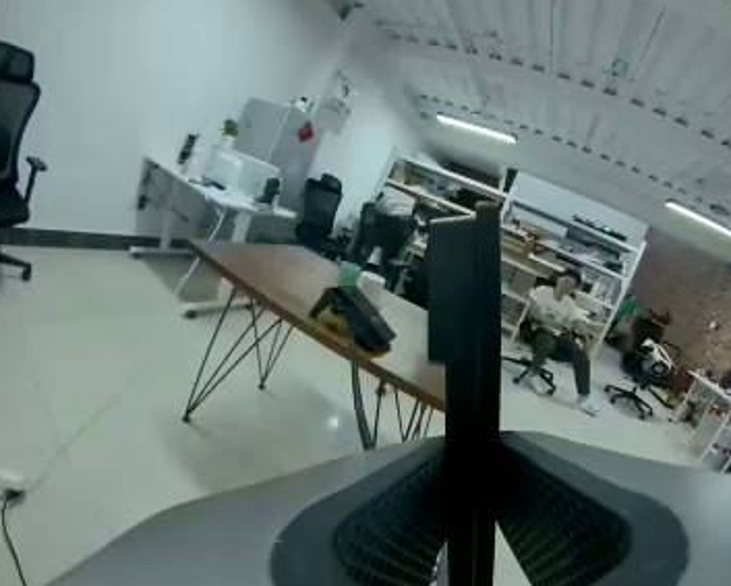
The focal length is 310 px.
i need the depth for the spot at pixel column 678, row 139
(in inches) Around 58.5 in.
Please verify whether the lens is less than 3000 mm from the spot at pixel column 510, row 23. Yes.
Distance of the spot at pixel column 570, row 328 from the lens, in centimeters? Around 222.3 cm.
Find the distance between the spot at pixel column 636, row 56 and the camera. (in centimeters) Around 120.1 cm.
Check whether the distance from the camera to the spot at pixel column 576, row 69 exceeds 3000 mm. No.
